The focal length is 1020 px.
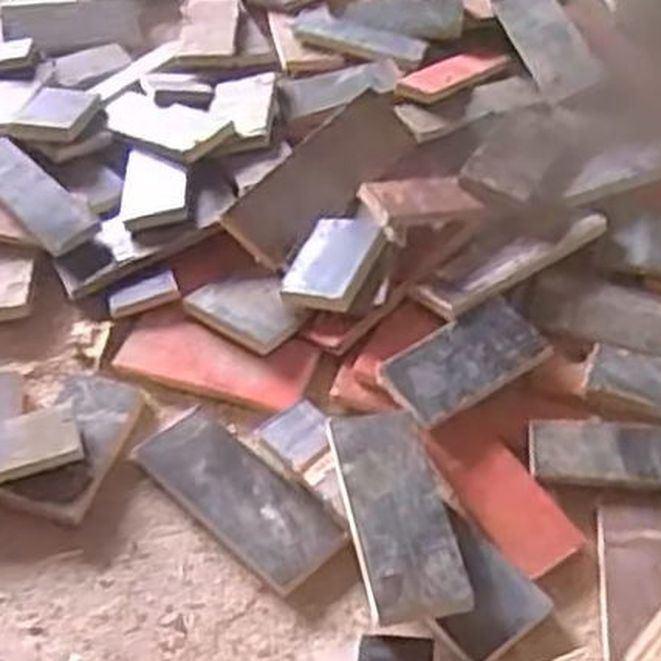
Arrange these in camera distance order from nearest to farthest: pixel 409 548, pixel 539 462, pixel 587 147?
pixel 409 548 → pixel 539 462 → pixel 587 147

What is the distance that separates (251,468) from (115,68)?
1.785 ft

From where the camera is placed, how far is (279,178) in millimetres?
888

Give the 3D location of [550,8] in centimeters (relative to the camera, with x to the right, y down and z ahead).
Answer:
(25.0, -36.5, 114.1)

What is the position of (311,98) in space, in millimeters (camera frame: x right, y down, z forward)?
(-18, -231, 1003)

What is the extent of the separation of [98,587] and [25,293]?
28.5 cm

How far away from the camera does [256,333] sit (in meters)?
0.82

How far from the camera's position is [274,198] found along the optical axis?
2.856 feet

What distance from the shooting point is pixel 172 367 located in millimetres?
805

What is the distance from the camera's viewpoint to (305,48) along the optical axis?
1.10 m

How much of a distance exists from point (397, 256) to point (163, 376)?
215mm

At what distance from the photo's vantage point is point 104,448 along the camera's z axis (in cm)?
74.8

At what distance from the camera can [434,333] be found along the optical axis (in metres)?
0.79

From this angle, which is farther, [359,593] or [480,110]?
[480,110]

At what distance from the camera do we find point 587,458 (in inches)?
28.68

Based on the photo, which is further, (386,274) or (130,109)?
(130,109)

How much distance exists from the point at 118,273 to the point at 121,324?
0.153 ft

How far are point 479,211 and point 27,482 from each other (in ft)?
1.43

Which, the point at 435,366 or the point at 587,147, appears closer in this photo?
the point at 435,366

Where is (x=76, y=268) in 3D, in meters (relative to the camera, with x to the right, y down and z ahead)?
(-0.220, -0.054, 0.876)

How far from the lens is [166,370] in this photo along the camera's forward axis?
80.5cm

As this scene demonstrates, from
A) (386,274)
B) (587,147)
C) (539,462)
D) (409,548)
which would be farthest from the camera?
(587,147)

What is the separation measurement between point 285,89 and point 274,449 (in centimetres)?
42.4
